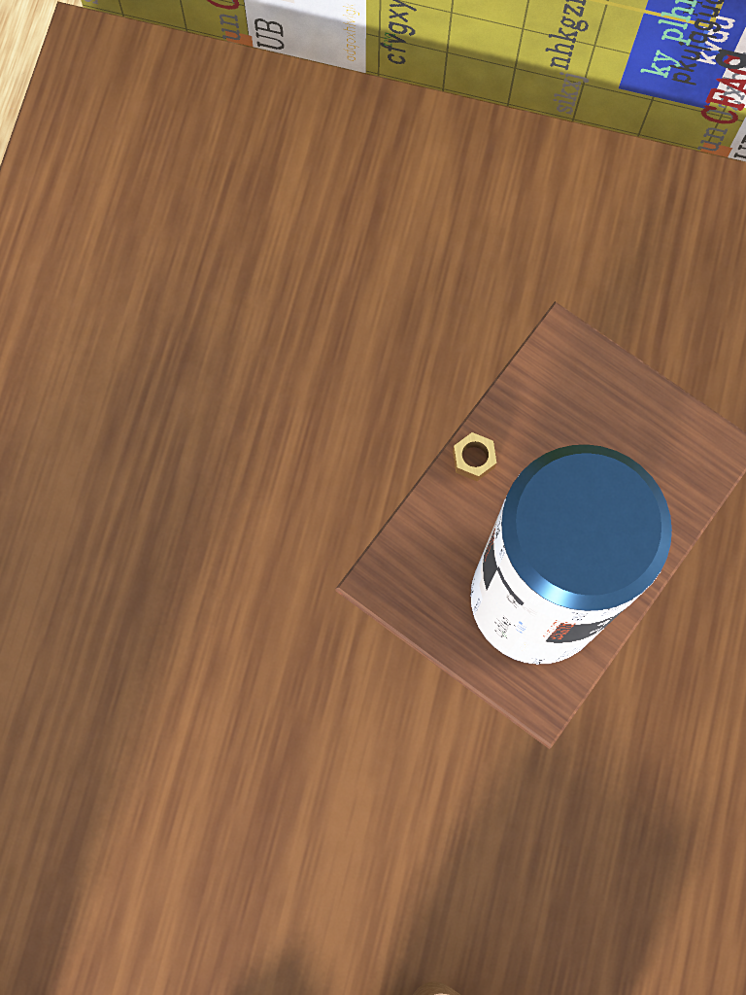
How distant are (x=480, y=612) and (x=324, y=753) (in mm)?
291

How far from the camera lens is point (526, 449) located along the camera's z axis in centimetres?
58.4

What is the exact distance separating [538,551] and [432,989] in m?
0.382

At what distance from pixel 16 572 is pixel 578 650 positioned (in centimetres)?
40.0

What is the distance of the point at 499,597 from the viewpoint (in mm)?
487

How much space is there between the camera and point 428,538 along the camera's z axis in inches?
22.64

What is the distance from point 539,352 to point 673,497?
82mm

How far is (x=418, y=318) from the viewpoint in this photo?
2.855ft

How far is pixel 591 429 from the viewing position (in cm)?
58.7

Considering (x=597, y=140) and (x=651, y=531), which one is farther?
(x=597, y=140)

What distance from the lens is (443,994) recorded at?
2.331ft

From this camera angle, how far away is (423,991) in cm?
74.6

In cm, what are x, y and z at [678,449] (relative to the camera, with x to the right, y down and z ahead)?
(12.5, -2.0, 58.5)

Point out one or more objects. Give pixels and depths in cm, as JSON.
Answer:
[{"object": "can", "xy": [569, 552], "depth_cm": 43.7}]

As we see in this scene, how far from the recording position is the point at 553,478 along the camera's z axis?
0.443 m

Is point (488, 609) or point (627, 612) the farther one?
point (627, 612)

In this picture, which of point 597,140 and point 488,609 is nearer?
point 488,609

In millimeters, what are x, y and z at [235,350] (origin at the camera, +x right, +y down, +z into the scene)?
(-83, -89, 864)
